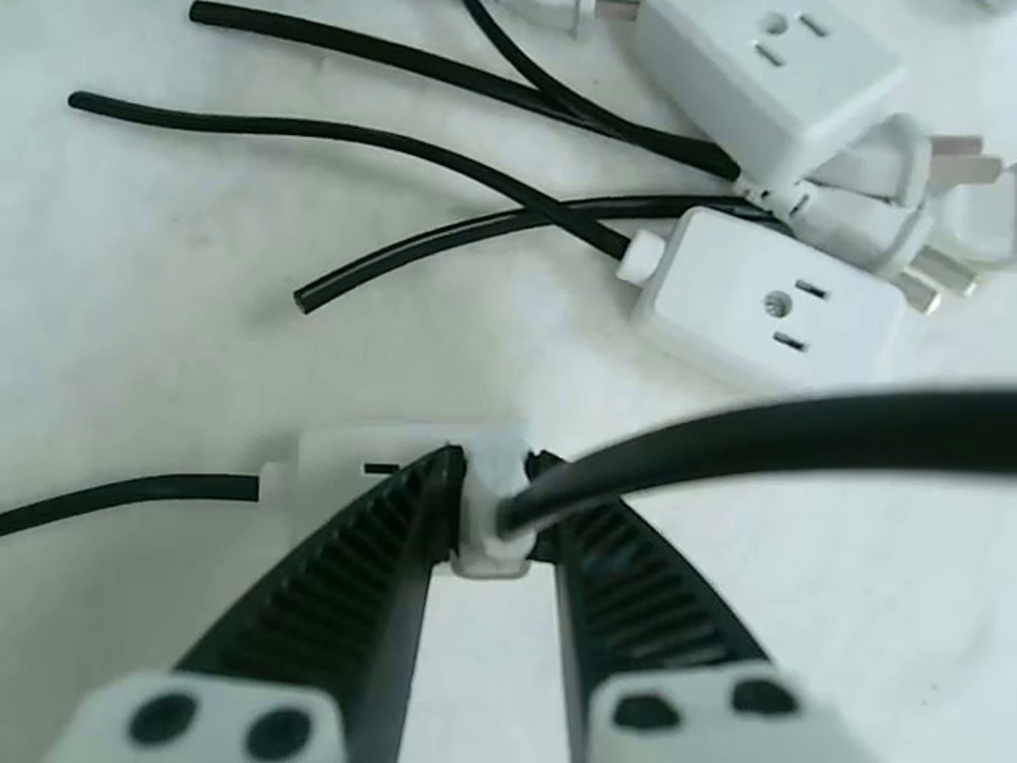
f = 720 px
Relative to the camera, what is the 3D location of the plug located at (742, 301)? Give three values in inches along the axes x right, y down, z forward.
(1.9, -0.5, 5.5)

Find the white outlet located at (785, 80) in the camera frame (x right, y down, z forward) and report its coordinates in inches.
(2.0, -2.1, 5.2)

